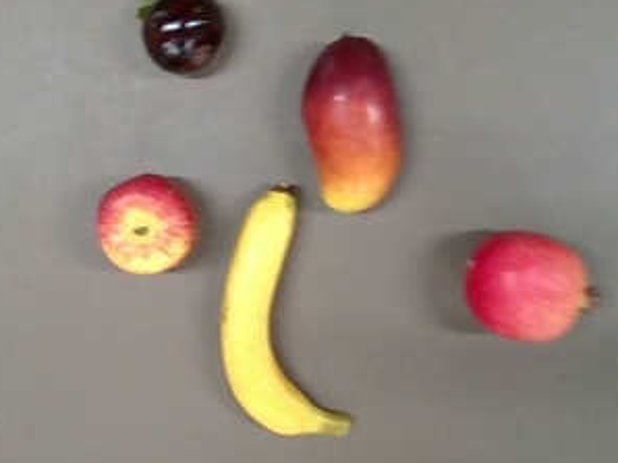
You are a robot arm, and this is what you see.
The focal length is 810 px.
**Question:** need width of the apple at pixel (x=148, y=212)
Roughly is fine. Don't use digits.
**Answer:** Seven centimetres.

